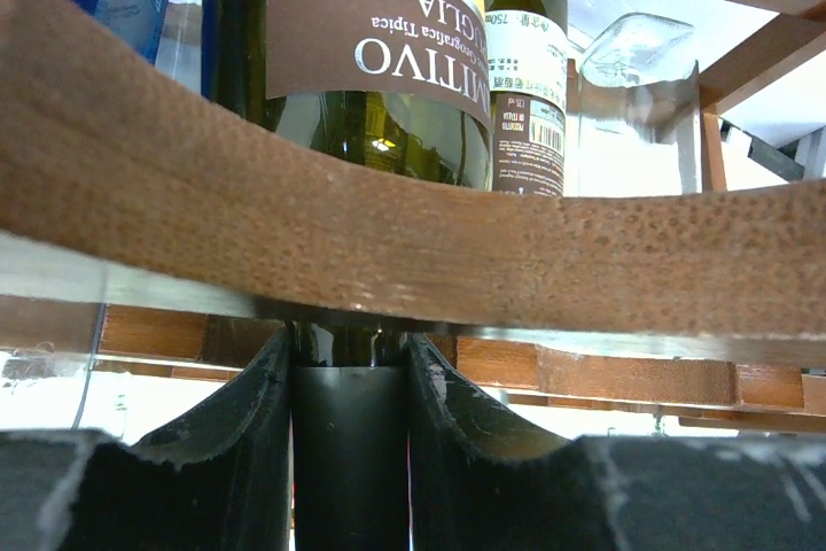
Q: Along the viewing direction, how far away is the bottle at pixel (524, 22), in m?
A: 0.254
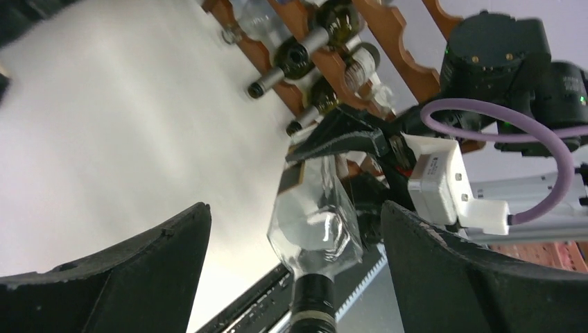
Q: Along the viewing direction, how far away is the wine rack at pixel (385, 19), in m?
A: 0.381
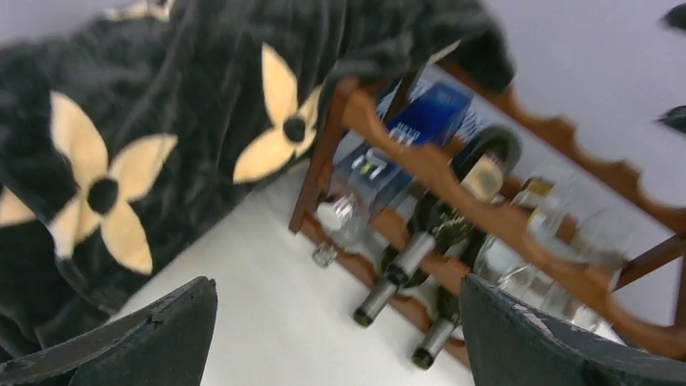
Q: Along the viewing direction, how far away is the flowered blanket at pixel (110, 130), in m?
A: 0.360
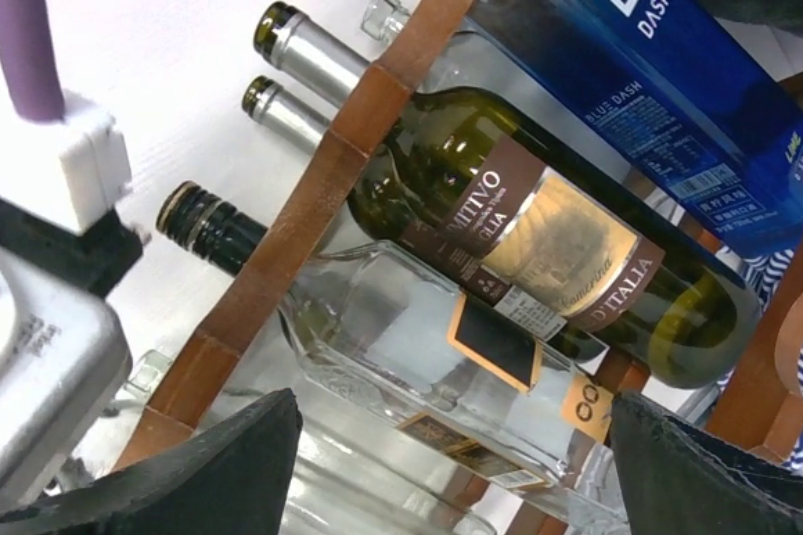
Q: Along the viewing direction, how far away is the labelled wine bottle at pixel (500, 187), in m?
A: 0.285
